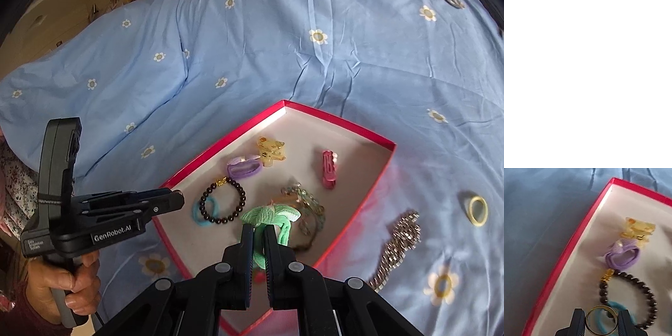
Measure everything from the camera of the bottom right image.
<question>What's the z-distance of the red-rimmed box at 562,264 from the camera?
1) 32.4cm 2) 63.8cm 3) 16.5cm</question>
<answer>3</answer>
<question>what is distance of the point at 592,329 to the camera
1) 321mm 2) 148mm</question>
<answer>2</answer>
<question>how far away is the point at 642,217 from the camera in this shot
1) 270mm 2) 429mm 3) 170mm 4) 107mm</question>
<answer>1</answer>
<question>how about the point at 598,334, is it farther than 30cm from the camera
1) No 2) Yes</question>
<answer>1</answer>
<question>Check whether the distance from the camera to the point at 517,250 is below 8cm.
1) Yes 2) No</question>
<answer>2</answer>
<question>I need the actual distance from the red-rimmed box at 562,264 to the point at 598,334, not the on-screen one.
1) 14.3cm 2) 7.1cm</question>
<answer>2</answer>
